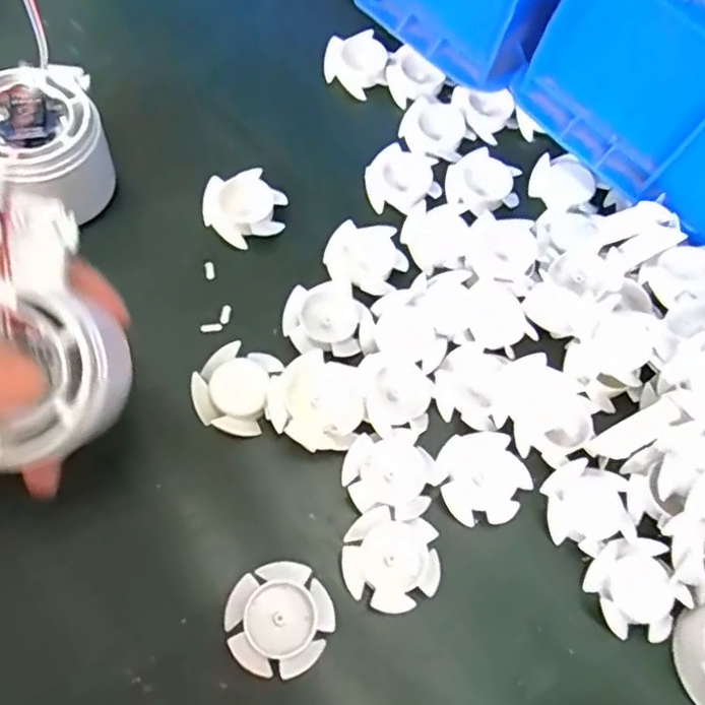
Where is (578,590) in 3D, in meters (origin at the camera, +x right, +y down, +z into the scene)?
(0.098, 0.103, 0.282)

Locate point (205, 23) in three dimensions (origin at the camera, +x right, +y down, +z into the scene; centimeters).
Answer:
(-9.1, -20.4, 40.3)

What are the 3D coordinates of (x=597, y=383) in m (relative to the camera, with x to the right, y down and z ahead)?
(0.117, 0.015, 0.311)

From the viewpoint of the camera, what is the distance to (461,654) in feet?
0.885

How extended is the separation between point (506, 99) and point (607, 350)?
16.8cm

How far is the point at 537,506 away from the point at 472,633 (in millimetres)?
62

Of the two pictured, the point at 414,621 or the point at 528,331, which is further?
the point at 528,331

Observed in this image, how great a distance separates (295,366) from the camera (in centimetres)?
28.9

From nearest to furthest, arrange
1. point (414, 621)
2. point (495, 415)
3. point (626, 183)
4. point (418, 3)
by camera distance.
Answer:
point (414, 621) < point (495, 415) < point (626, 183) < point (418, 3)

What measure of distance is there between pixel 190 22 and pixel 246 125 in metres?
0.095

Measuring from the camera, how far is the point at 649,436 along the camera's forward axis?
0.291m

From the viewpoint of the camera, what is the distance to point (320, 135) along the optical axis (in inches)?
14.55

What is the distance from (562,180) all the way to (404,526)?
0.210m

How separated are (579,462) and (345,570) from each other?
116mm

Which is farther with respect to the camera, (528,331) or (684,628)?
(528,331)

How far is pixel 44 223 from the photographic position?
22.1cm

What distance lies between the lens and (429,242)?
340 mm

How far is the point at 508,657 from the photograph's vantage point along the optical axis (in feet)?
0.886

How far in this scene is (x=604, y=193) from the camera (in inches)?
14.41

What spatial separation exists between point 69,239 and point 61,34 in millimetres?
220

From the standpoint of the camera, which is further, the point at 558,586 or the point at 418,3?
the point at 418,3

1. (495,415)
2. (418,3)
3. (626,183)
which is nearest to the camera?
(495,415)

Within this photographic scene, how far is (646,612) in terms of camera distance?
0.894 feet
